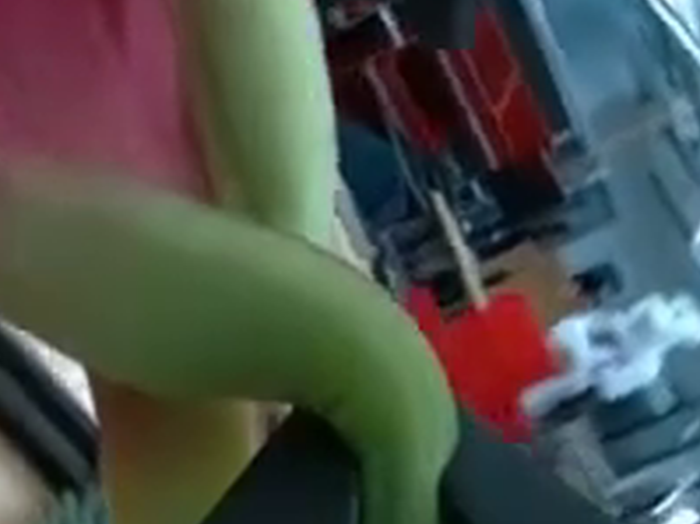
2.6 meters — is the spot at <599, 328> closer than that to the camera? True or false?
False.
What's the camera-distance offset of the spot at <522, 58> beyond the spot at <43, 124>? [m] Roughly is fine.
The spot at <522, 58> is 5.3 meters farther back.
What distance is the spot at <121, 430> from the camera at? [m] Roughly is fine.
The depth is 0.1 meters.
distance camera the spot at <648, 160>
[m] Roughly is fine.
5.4 meters.
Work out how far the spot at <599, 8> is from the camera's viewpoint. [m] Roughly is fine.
Approximately 5.4 meters.
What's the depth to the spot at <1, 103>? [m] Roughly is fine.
Around 0.1 meters.
